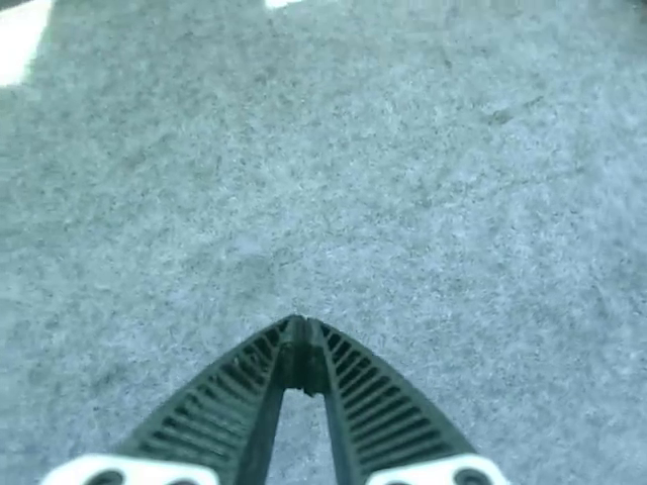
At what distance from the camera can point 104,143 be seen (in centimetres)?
22.7

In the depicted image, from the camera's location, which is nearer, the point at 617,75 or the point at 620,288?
the point at 620,288

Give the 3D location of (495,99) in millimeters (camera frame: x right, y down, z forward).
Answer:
(79, -71, 226)

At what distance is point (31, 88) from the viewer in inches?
9.48

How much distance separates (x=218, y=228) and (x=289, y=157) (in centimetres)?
4.8

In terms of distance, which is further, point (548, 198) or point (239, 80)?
point (239, 80)

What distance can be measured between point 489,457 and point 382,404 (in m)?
0.11

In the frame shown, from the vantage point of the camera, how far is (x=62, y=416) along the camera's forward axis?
186 mm

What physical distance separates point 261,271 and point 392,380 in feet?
0.37

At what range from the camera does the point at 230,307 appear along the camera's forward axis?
0.646 ft

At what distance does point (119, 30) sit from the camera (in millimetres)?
251

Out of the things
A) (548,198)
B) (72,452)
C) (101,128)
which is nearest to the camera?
(72,452)

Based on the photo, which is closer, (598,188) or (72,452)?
(72,452)

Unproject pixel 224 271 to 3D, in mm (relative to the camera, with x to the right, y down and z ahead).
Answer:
(-49, 13, 203)

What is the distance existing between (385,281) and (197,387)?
0.11m

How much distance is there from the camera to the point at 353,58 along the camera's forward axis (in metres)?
0.24

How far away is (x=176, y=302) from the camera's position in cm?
19.9

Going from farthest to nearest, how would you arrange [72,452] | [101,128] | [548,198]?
[101,128] → [548,198] → [72,452]

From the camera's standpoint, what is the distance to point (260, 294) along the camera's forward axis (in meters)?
0.20

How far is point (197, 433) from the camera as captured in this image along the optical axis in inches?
3.32

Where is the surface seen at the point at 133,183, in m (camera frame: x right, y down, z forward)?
(-0.097, -0.028, 0.219)

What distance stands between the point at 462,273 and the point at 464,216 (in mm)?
27

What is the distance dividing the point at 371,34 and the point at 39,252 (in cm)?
19.5
